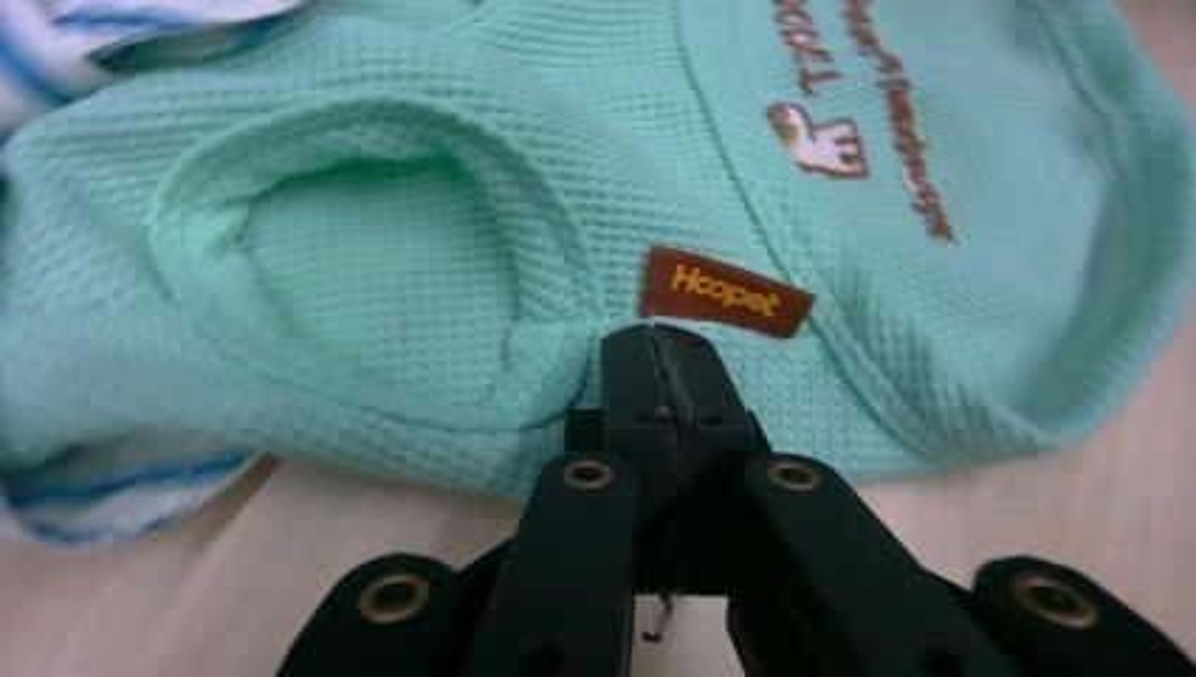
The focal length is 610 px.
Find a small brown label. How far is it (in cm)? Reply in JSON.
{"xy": [726, 291], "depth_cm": 10.2}
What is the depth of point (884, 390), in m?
0.104
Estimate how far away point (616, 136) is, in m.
0.105
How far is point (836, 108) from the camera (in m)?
0.139
